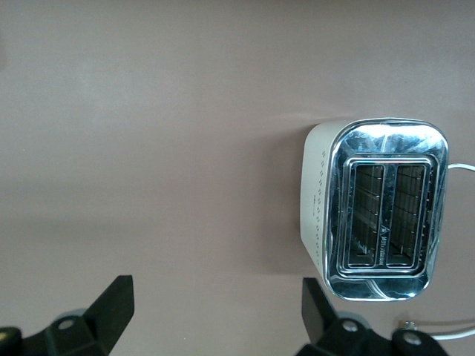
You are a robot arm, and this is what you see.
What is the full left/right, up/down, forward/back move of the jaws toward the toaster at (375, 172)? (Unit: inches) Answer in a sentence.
To land the fingertips on the toaster, translate the gripper 7.4 inches to the right, 1.7 inches up and 8.4 inches forward.

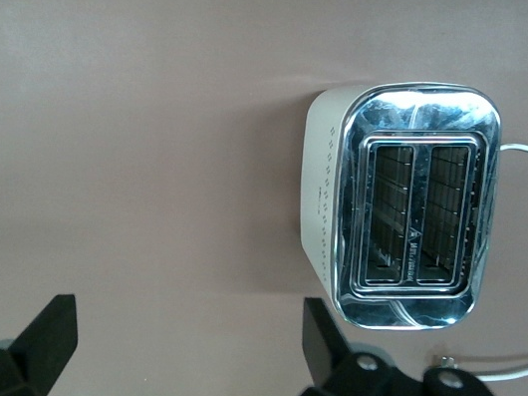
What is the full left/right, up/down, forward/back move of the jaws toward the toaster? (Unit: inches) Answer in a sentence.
To land the fingertips on the toaster, translate the gripper 7.6 inches to the right, 0.7 inches up and 8.7 inches forward.

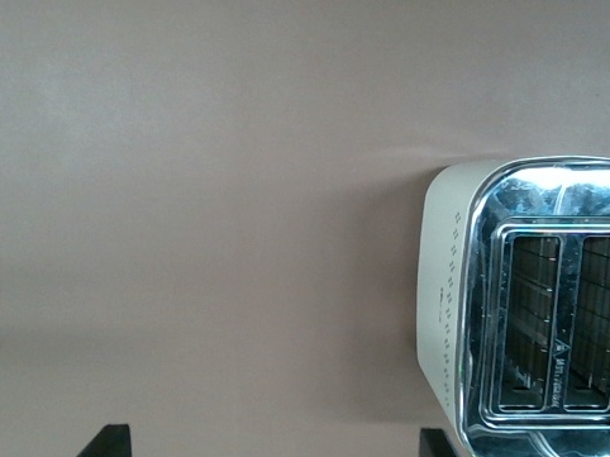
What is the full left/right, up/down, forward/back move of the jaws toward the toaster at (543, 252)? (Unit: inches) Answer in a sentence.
To land the fingertips on the toaster, translate the gripper 7.5 inches to the right, 1.6 inches up and 8.4 inches forward.

